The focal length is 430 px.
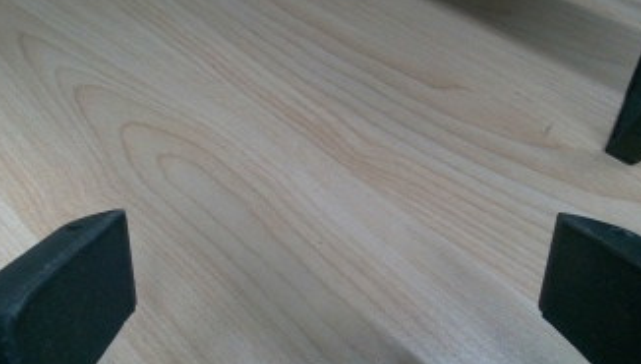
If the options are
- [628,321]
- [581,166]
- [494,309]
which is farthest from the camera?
[581,166]

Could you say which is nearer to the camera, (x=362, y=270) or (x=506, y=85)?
(x=362, y=270)

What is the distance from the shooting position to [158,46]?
0.241 m

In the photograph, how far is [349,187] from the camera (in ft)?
0.638

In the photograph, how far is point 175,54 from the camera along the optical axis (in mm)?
239

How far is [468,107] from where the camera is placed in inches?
9.76

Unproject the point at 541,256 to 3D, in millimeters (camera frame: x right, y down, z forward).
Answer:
(94, 32, 186)

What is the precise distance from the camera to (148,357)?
134mm

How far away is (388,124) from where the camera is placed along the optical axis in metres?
0.227

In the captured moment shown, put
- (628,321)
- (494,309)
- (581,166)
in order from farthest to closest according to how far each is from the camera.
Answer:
(581,166) > (494,309) > (628,321)

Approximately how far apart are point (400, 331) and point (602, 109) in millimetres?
206

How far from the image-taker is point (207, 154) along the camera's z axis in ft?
0.640

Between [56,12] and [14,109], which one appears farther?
[56,12]

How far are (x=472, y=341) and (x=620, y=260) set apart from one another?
0.299ft

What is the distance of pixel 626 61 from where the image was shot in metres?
0.311

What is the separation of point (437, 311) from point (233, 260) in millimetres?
80

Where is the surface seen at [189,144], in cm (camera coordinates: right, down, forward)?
(-6.1, -1.7, 19.8)

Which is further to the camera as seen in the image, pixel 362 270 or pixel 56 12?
pixel 56 12

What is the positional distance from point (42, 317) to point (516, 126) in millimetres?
242

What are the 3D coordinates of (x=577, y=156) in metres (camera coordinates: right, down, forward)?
(0.136, -0.013, 0.234)

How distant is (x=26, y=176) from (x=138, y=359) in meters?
0.096

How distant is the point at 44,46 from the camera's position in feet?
0.743

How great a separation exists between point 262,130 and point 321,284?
8.6 centimetres
